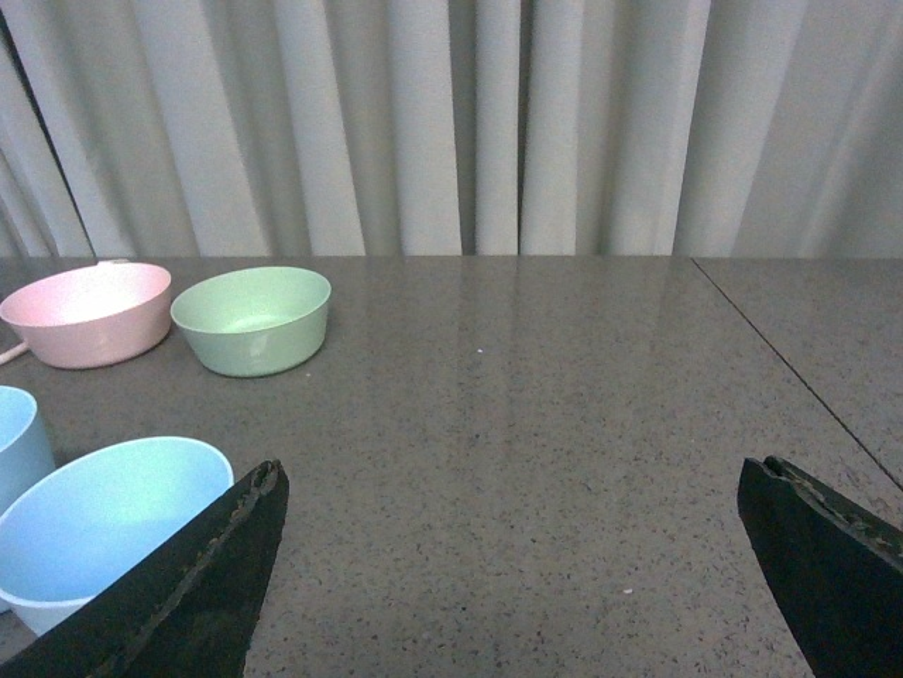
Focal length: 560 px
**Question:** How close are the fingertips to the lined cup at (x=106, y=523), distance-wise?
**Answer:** About 0.20 m.

